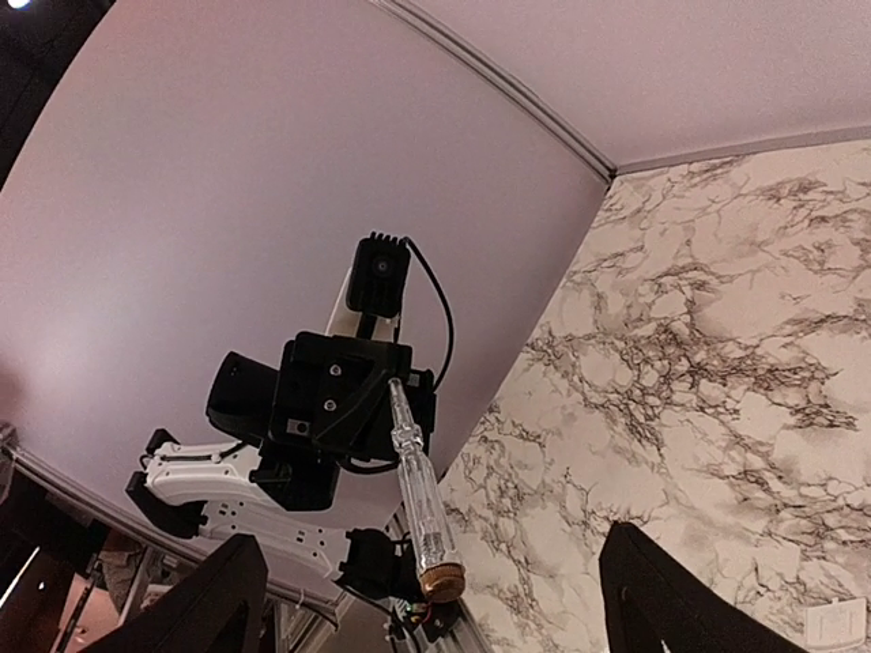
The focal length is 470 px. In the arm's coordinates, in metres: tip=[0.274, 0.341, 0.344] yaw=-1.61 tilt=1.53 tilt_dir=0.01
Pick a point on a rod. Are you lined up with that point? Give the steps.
Rod: at (423, 506)
Where the gripper would land, going straight down: (811, 640)
Offset right in the picture ≈ -0.029 m
Offset up in the picture ≈ 0.040 m
Picture right, in the arm's axes = (cos(yaw), sin(yaw)) = (cos(-1.61), sin(-1.61)) = (-0.039, -0.999)
Picture up, in the arm's axes = (-sin(yaw), cos(yaw)) = (0.999, -0.039)
Move = offset right × picture right + offset up × picture up = -0.029 × (-0.039, -0.999) + 0.040 × (0.999, -0.039) = (0.041, 0.027) m
Goal = tip + move = (0.274, 0.341) + (0.041, 0.027) = (0.315, 0.368) m
Distance to move = √(0.041² + 0.027²) = 0.049 m
Lined up (within 0.02 m)? 0.049 ≥ 0.02, so no
